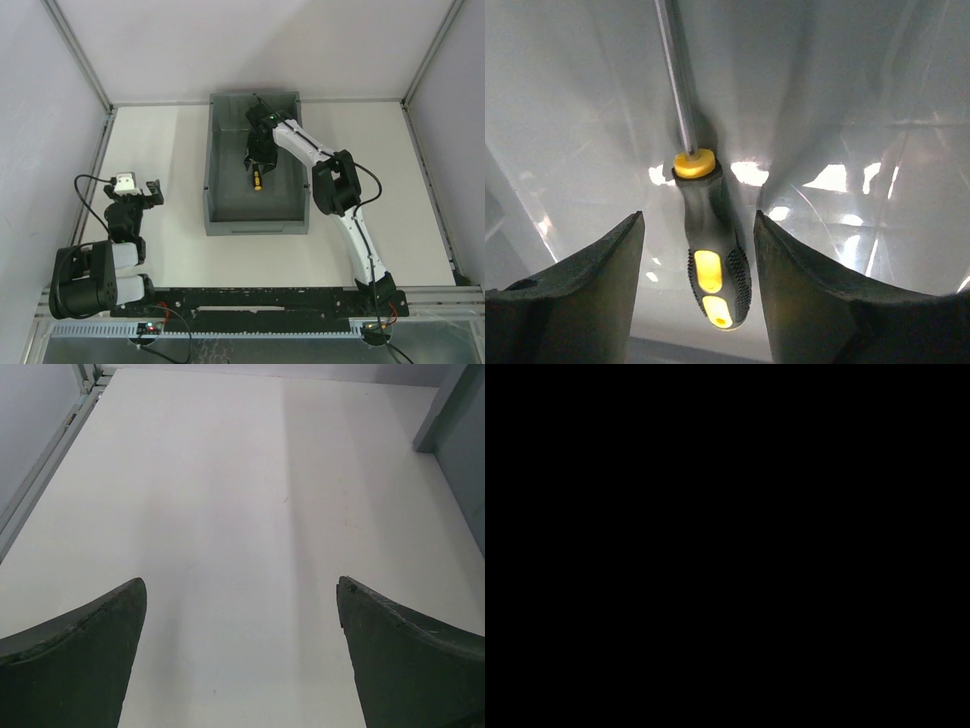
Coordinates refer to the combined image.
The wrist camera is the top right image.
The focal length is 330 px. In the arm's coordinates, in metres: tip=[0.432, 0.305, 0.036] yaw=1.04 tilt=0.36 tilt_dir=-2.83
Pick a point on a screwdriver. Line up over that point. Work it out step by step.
Screwdriver: pixel (712, 259)
Spot straight below the gripper: (698, 219)
Offset right in the picture: about 0.010 m
Offset up in the picture: about -0.011 m
Picture right, in the arm's axes = (cos(yaw), sin(yaw)) = (cos(1.04), sin(1.04)) = (0.506, 0.862)
Picture up, in the arm's axes = (-sin(yaw), cos(yaw)) = (-0.862, 0.506)
Move = offset right * picture right + offset up * picture up = 0.010 * (0.506, 0.862) + (-0.011) * (-0.862, 0.506) = (0.015, 0.003) m
Target = tip + move = (0.432, 0.305) + (0.015, 0.003) = (0.447, 0.308) m
Length of the move = sqrt(0.015^2 + 0.003^2) = 0.015 m
Lined up already (within 0.02 m)? 0.015 < 0.02, so yes
